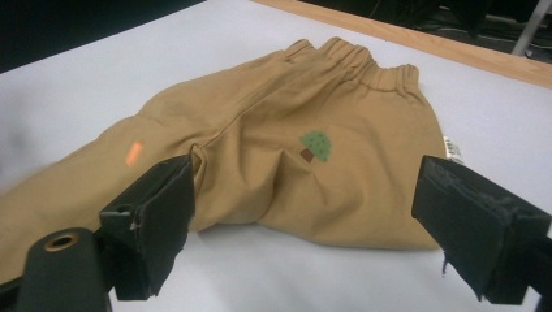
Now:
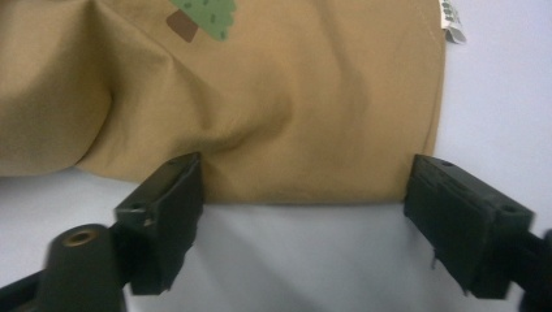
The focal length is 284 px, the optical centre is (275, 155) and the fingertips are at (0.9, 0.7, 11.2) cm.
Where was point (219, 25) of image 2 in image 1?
[323, 154]
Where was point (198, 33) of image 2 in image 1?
[314, 158]
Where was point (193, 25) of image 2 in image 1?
[311, 155]
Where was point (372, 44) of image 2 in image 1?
[405, 167]
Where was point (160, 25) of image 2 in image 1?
[298, 155]
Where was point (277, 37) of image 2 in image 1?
[354, 161]
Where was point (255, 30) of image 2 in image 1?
[340, 159]
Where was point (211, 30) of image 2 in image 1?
[320, 157]
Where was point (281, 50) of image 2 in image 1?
[357, 168]
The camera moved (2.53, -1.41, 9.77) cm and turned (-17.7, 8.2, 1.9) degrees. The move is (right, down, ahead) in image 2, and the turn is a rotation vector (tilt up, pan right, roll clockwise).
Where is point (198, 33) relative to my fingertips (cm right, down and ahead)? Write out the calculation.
Same point in image 1: (314, 158)
Lens distortion: small
With the camera's turn undone = (314, 158) rotated by (17.7, -8.2, -1.9) degrees = (272, 67)
Disparity in x = 272 − 198 = 74 px
Pixels from centre = 272 − 275 = -3 px
Depth = (focal length × move right − pixels from centre × move ahead) ÷ disparity = (284 × 2.53 − (-3) × 9.77) ÷ 74 = (718.52 − (-29.31)) ÷ 74 = 747.83 ÷ 74 = 10.1 cm
Right of the camera = (x − centre x) × depth ÷ focal length = (198 − 275) × 10.1 ÷ 284 = -2.7 cm
Down from the camera = (y − centre y) × depth ÷ focal length = (33 − 155) × 10.1 ÷ 284 = -4.3 cm
From the fingertips = (right, down, depth) − fingertips = (-2.7, -4.3, 10.1) − (0.9, 0.7, 11.2) = (-3.6, -5.0, -1.1) cm
Between the fingers? no
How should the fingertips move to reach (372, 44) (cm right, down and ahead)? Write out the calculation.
Same point in image 1: (405, 167)
Lens distortion: small
With the camera's turn undone = (405, 167) rotated by (17.7, -8.2, -1.9) degrees = (361, 75)
Disparity in y = 75 − 44 = 31 px
Pixels from centre = 75 − 155 = -80 px
Depth = (focal length × move down − pixels from centre × move ahead) ÷ disparity = (284 × (-1.41) − (-80) × 9.77) ÷ 31 = (-400.44 − (-781.6)) ÷ 31 = 381.16 ÷ 31 = 12.3 cm
Right of the camera = (x − centre x) × depth ÷ focal length = (372 − 275) × 12.3 ÷ 284 = 4.2 cm
Down from the camera = (y − centre y) × depth ÷ focal length = (44 − 155) × 12.3 ÷ 284 = -4.8 cm
From the fingertips = (right, down, depth) − fingertips = (4.2, -4.8, 12.3) − (0.9, 0.7, 11.2) = (3.3, -5.5, 1.1) cm
Between the fingers? no
